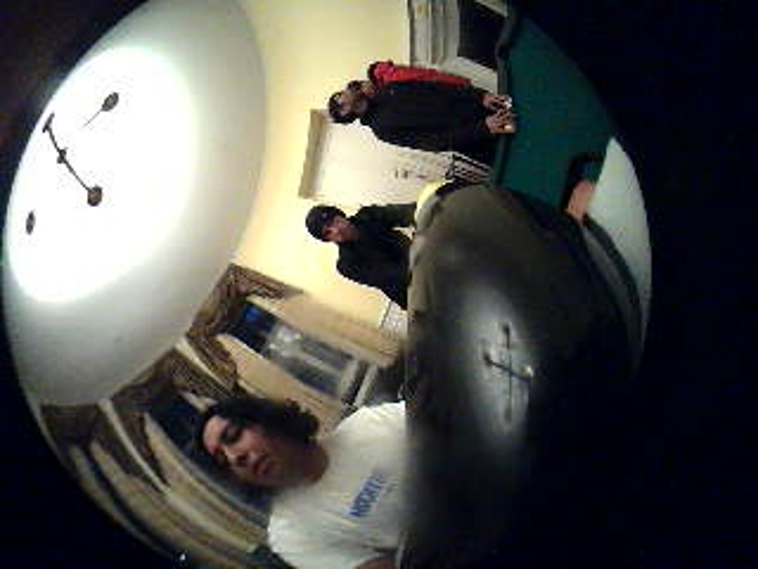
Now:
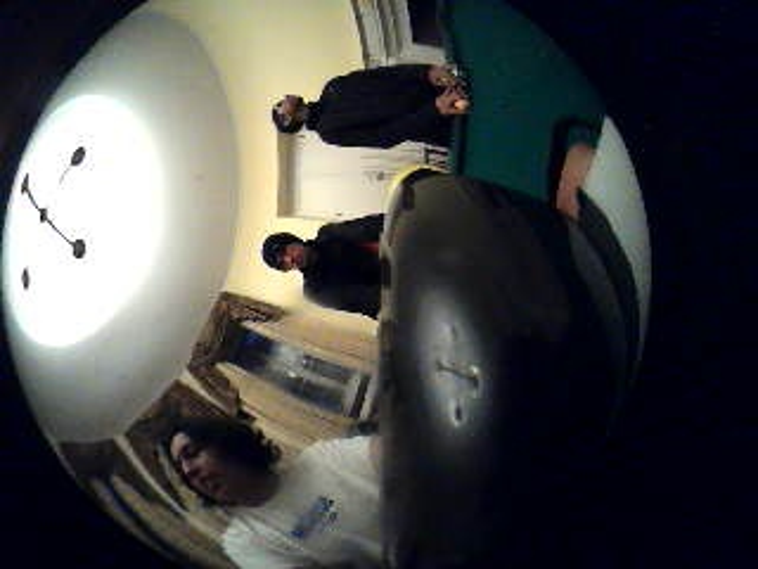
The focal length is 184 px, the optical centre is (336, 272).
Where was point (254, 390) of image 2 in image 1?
[253, 366]
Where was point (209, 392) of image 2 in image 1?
[206, 363]
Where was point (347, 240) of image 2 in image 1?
[385, 222]
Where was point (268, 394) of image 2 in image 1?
[266, 372]
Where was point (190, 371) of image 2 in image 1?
[188, 339]
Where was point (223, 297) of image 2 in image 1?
[232, 269]
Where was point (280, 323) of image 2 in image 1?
[287, 301]
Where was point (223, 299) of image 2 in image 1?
[231, 272]
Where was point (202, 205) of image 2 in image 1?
[224, 174]
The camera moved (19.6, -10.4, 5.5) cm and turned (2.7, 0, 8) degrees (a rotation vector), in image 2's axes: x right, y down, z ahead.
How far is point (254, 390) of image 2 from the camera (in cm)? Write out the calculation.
Match in image 1: (253, 366)
Lens distortion: too large to triangulate
Depth by eye ~ 242.0 cm
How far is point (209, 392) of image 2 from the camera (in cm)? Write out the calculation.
Match in image 1: (206, 363)
Lens distortion: too large to triangulate
Depth by eye ~ 224.4 cm
